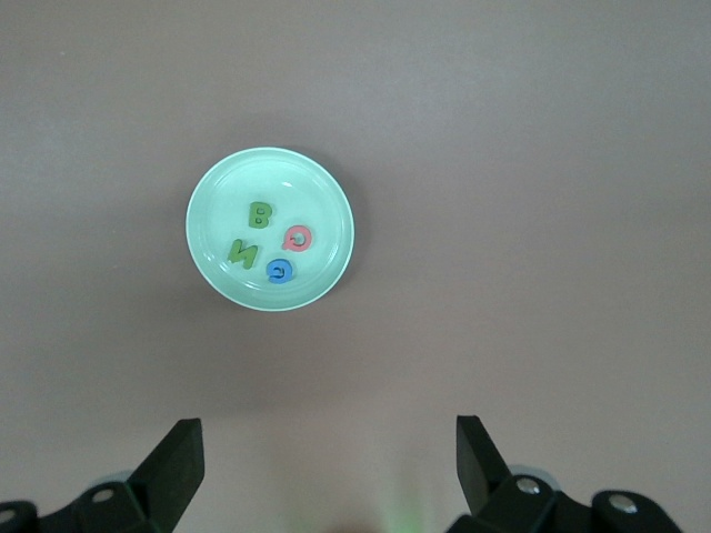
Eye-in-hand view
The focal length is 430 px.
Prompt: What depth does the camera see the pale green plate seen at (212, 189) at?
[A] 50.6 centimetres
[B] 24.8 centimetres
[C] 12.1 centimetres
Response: [A] 50.6 centimetres

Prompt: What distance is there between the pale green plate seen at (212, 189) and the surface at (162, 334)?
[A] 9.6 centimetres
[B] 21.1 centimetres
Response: [B] 21.1 centimetres

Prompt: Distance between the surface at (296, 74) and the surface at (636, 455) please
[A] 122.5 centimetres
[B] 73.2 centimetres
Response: [B] 73.2 centimetres

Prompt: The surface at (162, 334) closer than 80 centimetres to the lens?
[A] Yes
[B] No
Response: [A] Yes

